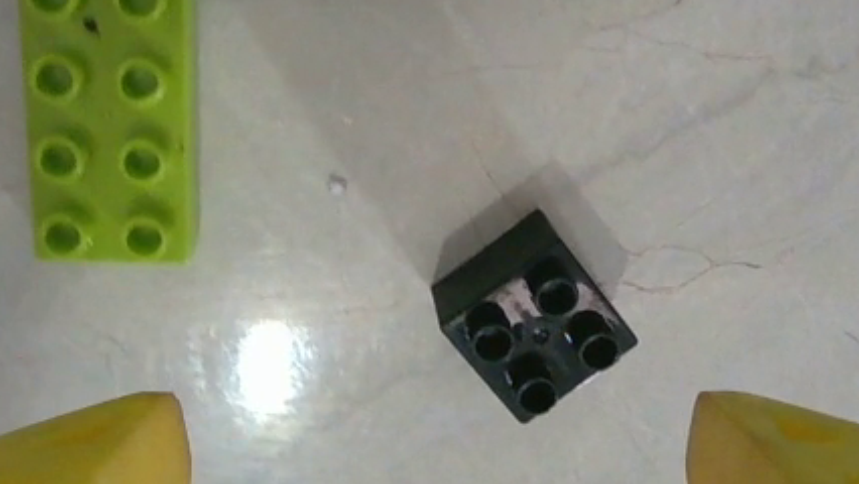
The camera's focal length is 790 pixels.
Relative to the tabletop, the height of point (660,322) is 0.0 cm.
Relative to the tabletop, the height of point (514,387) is 2.2 cm.
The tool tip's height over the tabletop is 8.7 cm.
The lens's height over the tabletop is 16.8 cm.
